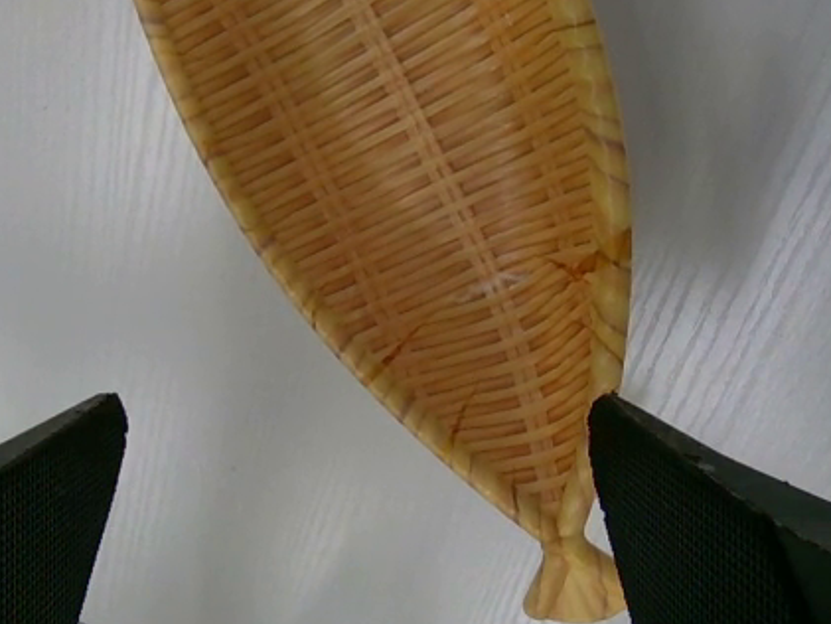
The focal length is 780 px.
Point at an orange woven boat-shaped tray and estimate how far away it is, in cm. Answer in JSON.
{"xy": [372, 160], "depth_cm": 21.9}
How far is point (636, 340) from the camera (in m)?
0.22
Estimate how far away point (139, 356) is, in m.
0.28
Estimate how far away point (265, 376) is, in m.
0.27
